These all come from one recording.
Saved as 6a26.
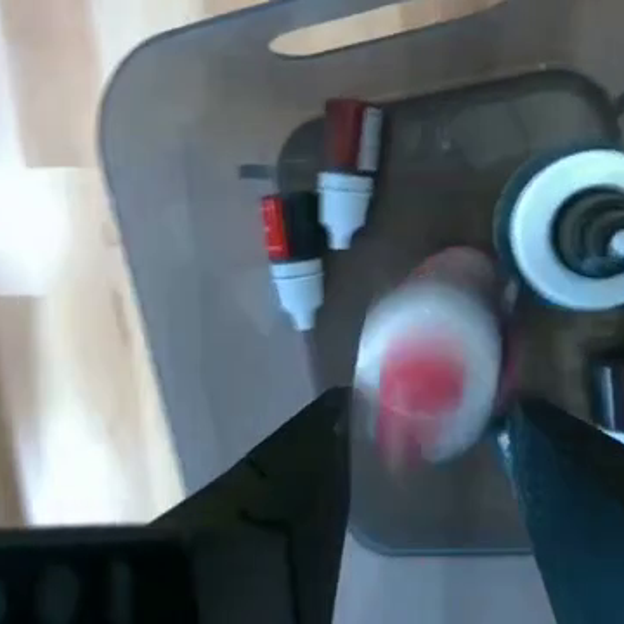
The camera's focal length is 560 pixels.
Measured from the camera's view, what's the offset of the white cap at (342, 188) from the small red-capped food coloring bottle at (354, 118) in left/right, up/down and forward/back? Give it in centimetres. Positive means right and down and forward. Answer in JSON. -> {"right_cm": -0.4, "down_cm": 2.1, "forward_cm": 0.4}
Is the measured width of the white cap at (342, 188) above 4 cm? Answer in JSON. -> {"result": false}
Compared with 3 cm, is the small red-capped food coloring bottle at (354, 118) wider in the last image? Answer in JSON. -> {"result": false}
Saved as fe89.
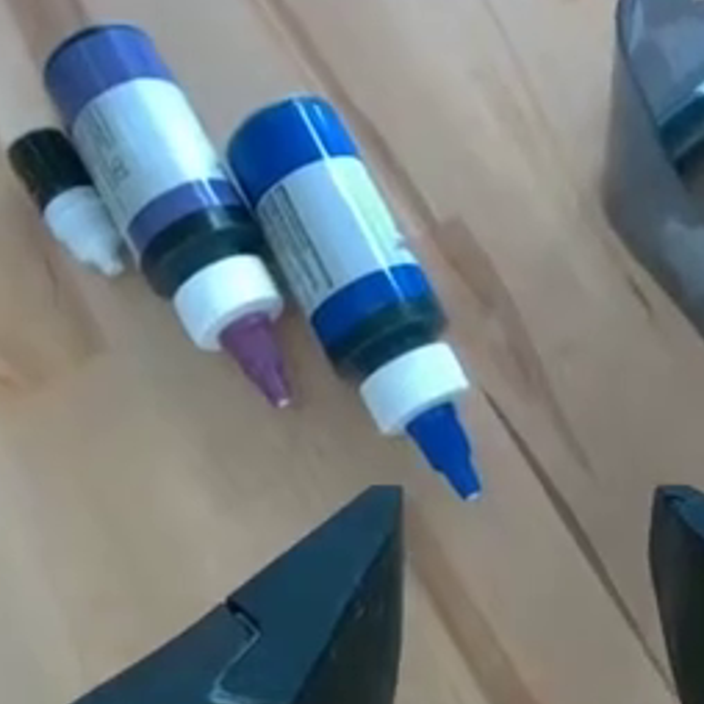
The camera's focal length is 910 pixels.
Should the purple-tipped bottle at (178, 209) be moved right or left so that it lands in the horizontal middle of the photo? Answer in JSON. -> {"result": "right"}
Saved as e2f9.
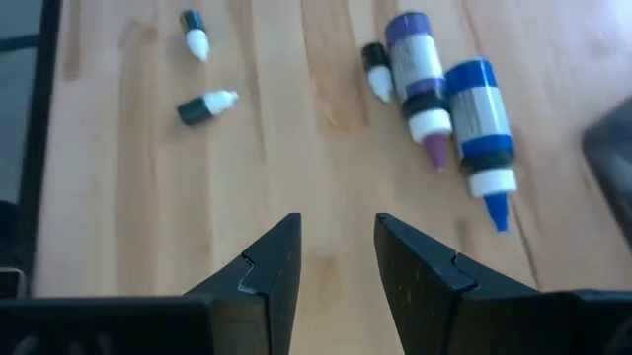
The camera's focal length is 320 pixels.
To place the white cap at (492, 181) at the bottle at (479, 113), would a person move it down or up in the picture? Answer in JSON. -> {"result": "up"}
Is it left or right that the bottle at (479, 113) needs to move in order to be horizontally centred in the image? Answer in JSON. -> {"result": "left"}
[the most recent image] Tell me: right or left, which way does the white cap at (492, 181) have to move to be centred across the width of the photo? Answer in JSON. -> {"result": "left"}
